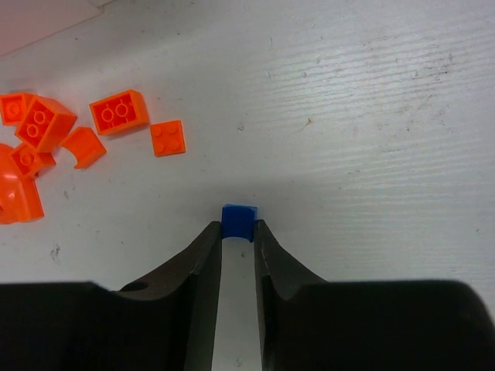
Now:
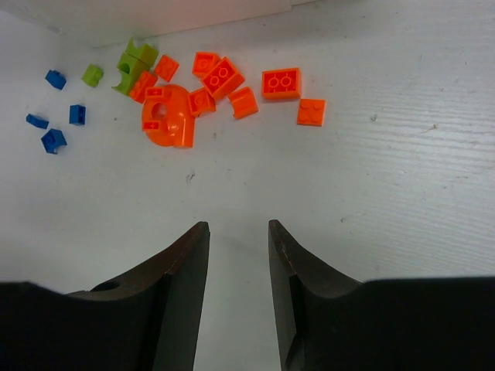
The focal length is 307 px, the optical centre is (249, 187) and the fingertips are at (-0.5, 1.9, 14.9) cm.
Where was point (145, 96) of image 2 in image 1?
out of view
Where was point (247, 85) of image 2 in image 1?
[81, 123]
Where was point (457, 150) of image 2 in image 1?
[340, 142]
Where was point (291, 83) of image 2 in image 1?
[130, 111]
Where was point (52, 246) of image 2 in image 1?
out of view
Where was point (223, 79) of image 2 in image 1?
[43, 125]
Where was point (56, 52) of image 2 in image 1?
out of view
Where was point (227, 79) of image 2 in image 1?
[48, 124]
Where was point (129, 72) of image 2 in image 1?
out of view
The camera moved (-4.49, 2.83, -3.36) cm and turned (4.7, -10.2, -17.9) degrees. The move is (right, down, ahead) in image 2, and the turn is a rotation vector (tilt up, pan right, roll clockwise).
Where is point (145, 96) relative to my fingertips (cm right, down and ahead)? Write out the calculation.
Match in image 1: out of view, so can't triangulate
Depth by eye ≈ 21.7 cm
Right of the camera = (x − centre x) × depth / focal length = (145 − 249) × 21.7 / 307 = -7.4 cm
Down from the camera = (y − centre y) × depth / focal length = (96 − 187) × 21.7 / 307 = -6.4 cm
From the fingertips = (right, down, depth) − fingertips = (-7.4, -6.4, 21.7) − (-0.5, 1.9, 14.9) = (-6.9, -8.3, 6.8) cm
Would closing now pinch that exact spot? no
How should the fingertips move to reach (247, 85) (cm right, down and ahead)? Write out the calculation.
Match in image 1: (81, 123)
Lens distortion: small
With the camera's turn undone = (81, 123) rotated by (-4.7, 10.2, 17.9) degrees = (169, 116)
Parallax in x = 169 − 247 = -78 px
Pixels from centre = 169 − 249 = -80 px
Depth = (focal length × move right − pixels from centre × move ahead) / parallax = (307 × (-4.49) − (-80) × (-3.36)) / (-78) = (-1378.43 − 268.8) / (-78) = -1647.23 / (-78) = 21.1 cm
Right of the camera = (x − centre x) × depth / focal length = (247 − 249) × 21.1 / 307 = -0.1 cm
Down from the camera = (y − centre y) × depth / focal length = (85 − 187) × 21.1 / 307 = -7.0 cm
From the fingertips = (right, down, depth) − fingertips = (-0.1, -7.0, 21.1) − (-0.5, 1.9, 14.9) = (0.4, -8.9, 6.2) cm
Would closing now pinch that exact spot? no
